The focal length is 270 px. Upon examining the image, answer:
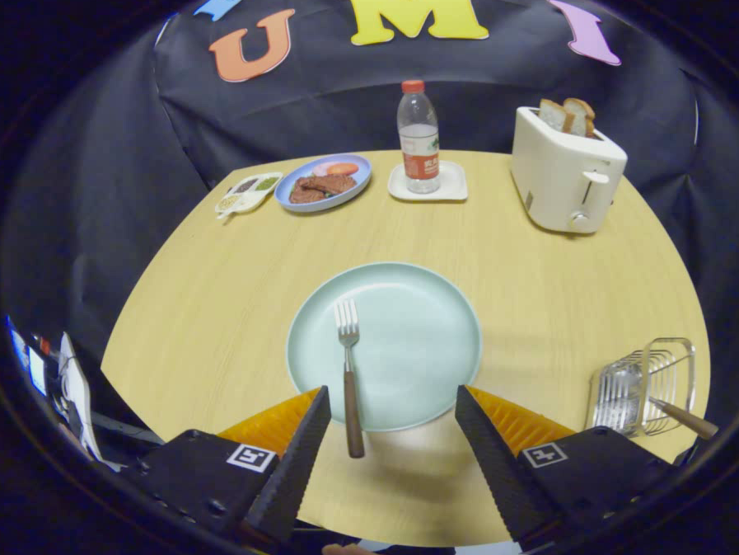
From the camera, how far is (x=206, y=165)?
79.1cm

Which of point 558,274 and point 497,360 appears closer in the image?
point 497,360

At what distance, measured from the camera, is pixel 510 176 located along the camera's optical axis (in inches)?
17.24

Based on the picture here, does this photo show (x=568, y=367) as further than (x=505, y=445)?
Yes

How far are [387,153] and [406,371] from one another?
0.56 meters

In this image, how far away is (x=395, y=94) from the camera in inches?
20.12

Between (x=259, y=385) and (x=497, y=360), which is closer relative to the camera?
(x=497, y=360)

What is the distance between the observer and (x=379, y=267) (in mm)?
317

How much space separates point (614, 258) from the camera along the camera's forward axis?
273mm

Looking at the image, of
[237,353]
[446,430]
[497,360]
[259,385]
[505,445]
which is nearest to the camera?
[505,445]

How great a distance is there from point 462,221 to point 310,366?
0.32 metres

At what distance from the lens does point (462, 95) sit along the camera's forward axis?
46.6cm

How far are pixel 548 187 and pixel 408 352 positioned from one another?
30.4cm

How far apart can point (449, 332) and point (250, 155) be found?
886 mm

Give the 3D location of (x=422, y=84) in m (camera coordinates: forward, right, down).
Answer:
(0.271, 0.065, -0.314)

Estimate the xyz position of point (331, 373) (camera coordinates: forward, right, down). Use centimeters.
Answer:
(26.5, -4.2, 11.6)

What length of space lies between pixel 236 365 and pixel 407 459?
241mm

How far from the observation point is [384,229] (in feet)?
1.32

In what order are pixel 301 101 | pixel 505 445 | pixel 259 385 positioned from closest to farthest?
1. pixel 505 445
2. pixel 259 385
3. pixel 301 101

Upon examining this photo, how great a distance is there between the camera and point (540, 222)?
330mm

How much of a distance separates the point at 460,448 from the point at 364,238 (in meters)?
0.34

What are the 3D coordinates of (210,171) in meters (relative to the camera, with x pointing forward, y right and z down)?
(0.821, -0.636, -0.473)

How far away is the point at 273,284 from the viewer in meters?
0.37
